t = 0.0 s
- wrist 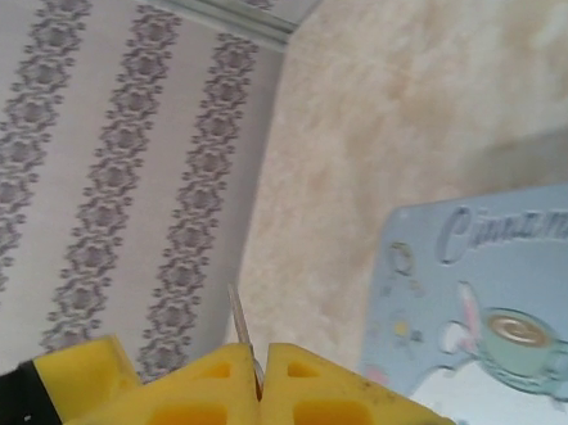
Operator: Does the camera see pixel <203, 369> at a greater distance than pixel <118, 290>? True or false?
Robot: False
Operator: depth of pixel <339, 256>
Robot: Its depth is about 45cm.
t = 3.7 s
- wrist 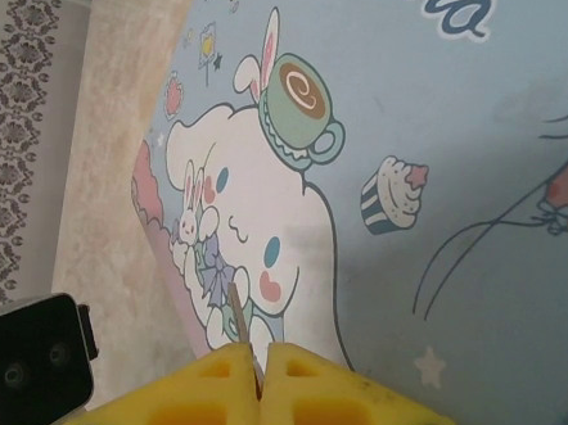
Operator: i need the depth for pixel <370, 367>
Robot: It's about 9cm away.
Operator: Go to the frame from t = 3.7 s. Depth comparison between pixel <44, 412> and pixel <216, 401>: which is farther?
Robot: Pixel <44, 412>, I'd say.
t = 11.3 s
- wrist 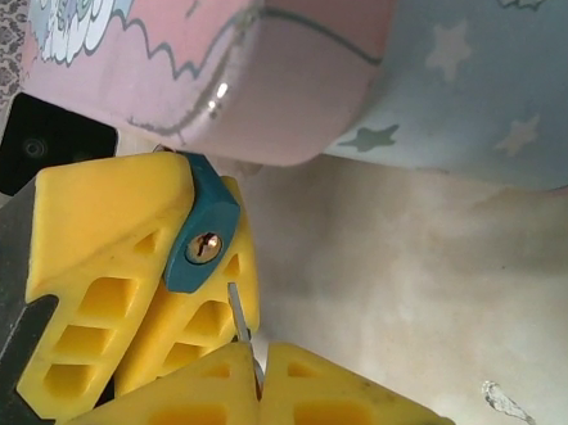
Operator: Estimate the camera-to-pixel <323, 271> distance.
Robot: 17cm or so.
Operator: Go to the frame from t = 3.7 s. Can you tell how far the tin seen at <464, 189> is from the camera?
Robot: That's 8cm.
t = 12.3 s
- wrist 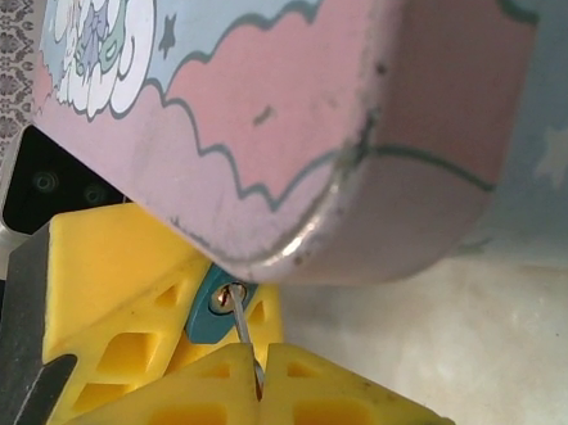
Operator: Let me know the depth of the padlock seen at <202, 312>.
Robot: Approximately 10cm.
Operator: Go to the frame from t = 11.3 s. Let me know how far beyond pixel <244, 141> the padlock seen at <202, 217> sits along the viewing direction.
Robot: 5cm, approximately.
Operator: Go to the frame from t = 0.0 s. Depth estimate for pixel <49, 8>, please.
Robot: 71cm or so.
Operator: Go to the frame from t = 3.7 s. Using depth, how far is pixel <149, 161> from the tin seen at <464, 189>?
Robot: About 14cm apart.
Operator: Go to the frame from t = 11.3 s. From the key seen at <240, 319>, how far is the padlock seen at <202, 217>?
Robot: Somewhere around 3cm.
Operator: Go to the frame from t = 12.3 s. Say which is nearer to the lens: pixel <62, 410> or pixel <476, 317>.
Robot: Pixel <62, 410>.
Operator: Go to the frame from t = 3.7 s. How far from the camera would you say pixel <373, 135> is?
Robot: Looks like 10cm.
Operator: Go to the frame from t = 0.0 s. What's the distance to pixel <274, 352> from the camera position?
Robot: Pixel <274, 352> sits about 9cm away.
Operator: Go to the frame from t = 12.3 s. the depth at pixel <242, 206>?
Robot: 5cm from the camera.
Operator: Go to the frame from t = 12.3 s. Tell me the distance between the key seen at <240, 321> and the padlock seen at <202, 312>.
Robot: Approximately 1cm.
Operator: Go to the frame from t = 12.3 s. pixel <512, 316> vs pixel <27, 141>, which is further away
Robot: Pixel <27, 141> sits farther back.
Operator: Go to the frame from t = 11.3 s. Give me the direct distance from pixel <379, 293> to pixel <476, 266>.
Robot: Close to 4cm.
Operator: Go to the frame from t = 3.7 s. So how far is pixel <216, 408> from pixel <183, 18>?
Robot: Just about 38cm.
